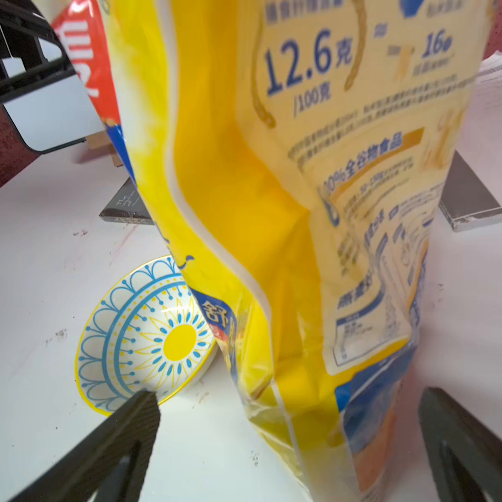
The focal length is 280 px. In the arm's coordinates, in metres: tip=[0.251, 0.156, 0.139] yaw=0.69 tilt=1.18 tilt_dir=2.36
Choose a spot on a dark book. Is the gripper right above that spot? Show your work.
Dark book: at (126, 210)
Spot straight below the gripper: (329, 456)
Gap right in the image ≈ -0.251 m
Gap up in the image ≈ 0.259 m
Image right, in the arm's axes = (cos(yaw), sin(yaw)) = (cos(0.69), sin(0.69)) = (0.771, 0.637)
Image up, in the arm's axes = (-sin(yaw), cos(yaw)) = (-0.637, 0.771)
Move = gap right · image right + gap up · image up = -0.251 · (0.771, 0.637) + 0.259 · (-0.637, 0.771) = (-0.359, 0.040) m
Target = tip + move = (0.251, 0.156) + (-0.359, 0.040) = (-0.108, 0.196) m
Length of the move = √((-0.359)² + 0.040²) = 0.361 m
Lined up (within 0.02 m)? 0.361 ≥ 0.02, so no
